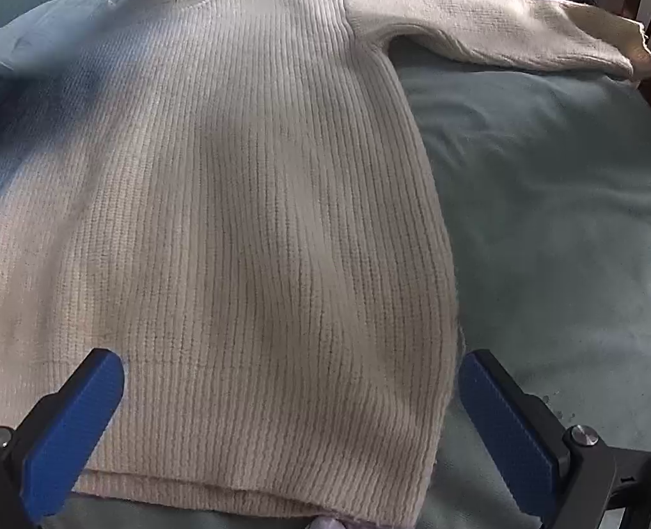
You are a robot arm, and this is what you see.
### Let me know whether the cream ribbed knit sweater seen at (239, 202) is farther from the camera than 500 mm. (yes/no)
No

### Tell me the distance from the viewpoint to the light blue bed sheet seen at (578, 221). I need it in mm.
237 mm

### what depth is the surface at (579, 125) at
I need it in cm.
27.9 cm

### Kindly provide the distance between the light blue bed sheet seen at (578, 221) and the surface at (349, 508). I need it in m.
0.233 m

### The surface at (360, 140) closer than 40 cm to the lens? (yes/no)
Yes

